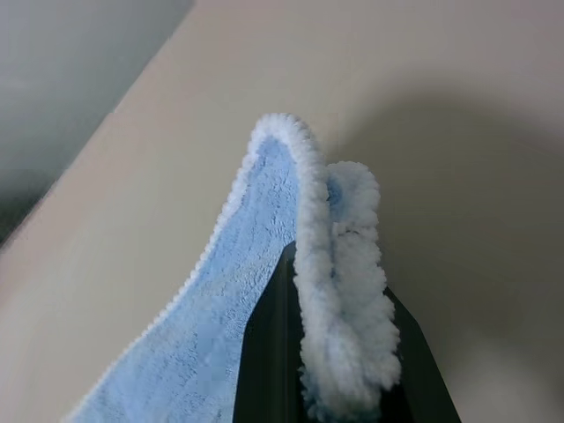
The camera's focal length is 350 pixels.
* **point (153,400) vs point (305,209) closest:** point (305,209)
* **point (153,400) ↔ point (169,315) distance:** 0.039 m
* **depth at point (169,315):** 0.156 m
